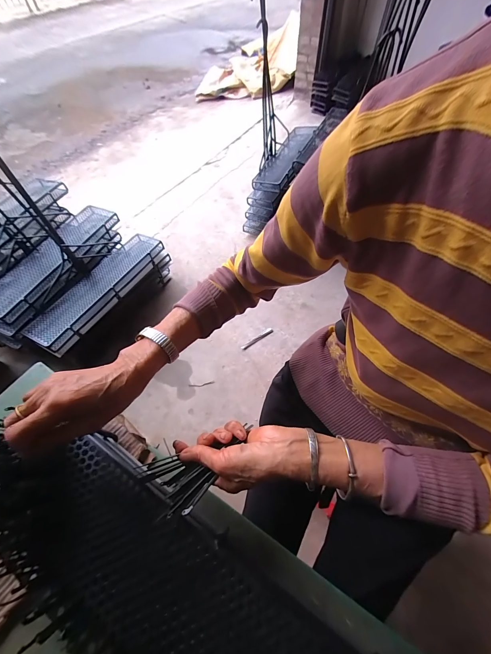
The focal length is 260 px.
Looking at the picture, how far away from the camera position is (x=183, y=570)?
0.273 meters

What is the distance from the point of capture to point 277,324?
1.226 meters

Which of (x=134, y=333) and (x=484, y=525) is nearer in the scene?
(x=484, y=525)

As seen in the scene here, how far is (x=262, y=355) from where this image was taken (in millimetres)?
1165

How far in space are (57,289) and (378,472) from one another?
1.260m

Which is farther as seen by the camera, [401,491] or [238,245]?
[238,245]

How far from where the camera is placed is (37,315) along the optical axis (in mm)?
1033

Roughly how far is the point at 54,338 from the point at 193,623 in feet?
3.125

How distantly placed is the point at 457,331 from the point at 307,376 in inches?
10.25

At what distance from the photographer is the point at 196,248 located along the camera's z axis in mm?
1582

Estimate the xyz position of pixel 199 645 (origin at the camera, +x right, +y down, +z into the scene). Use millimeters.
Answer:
(-45, 314, 244)

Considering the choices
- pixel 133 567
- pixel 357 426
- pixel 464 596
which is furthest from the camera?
pixel 464 596

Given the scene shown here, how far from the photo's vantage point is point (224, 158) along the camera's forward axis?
219.7 centimetres

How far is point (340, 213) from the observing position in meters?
0.209

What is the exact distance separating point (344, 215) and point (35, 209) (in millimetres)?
1136

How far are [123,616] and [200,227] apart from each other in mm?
1641

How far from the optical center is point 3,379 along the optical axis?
118.3 cm

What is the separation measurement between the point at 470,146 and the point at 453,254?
59 millimetres

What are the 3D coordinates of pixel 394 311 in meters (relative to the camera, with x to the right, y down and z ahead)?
(0.137, -0.013, 0.234)

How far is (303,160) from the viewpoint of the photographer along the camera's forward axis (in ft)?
4.139

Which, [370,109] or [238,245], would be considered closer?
[370,109]

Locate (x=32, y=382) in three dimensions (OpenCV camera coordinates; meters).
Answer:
(-0.391, 0.105, 0.495)

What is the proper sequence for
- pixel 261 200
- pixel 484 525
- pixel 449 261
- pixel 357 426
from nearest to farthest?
1. pixel 449 261
2. pixel 484 525
3. pixel 357 426
4. pixel 261 200
